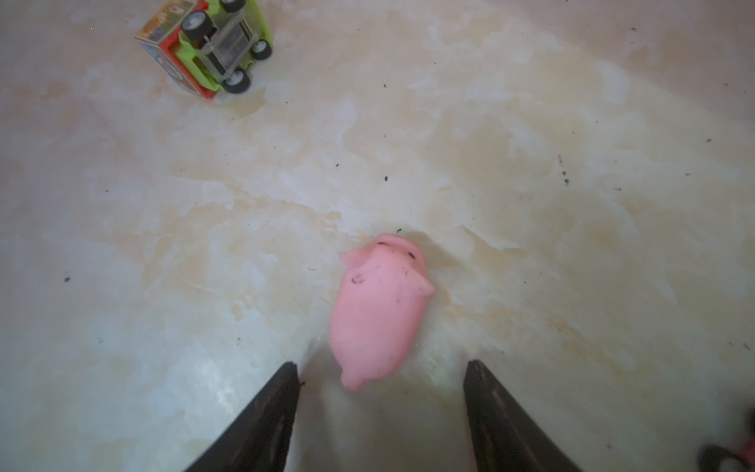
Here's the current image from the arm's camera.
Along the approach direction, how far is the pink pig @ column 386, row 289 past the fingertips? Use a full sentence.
The fingertips would come level with the pink pig @ column 386, row 289 after a forward move of 5 mm.
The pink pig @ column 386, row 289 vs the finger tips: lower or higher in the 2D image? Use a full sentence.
The pink pig @ column 386, row 289 is higher in the 2D image.
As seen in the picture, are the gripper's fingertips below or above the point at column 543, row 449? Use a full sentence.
In the picture, the gripper's fingertips are above the point at column 543, row 449.
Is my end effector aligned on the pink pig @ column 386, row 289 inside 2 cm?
No.
